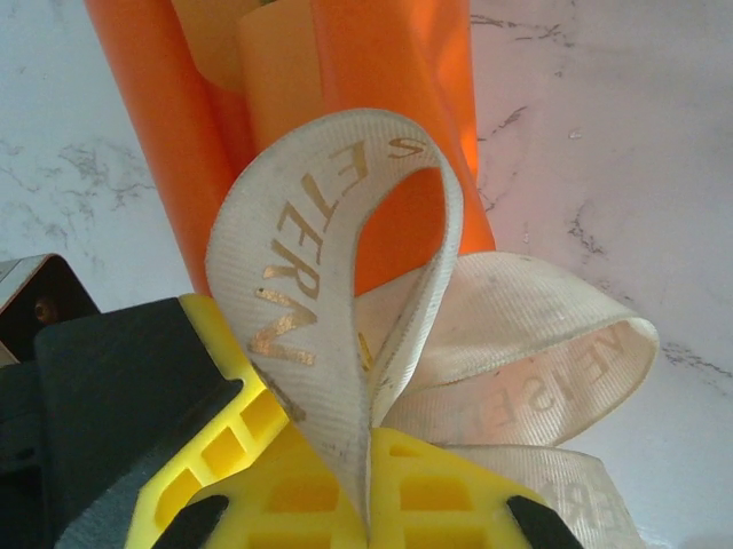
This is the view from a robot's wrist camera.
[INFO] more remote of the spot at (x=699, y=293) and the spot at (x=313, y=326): The spot at (x=699, y=293)
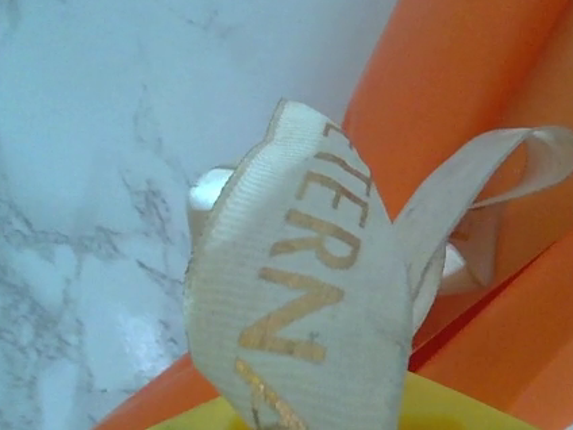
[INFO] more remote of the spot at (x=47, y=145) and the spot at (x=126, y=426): The spot at (x=47, y=145)
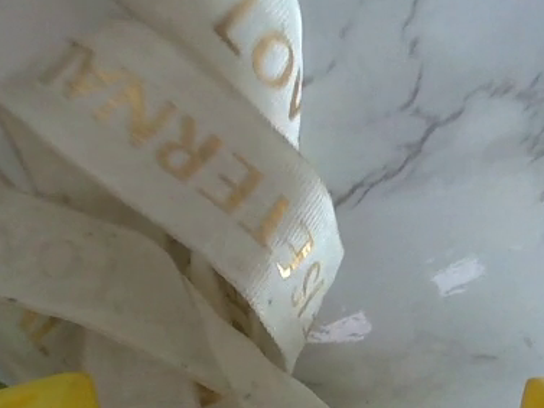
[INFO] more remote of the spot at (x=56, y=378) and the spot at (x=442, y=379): The spot at (x=442, y=379)
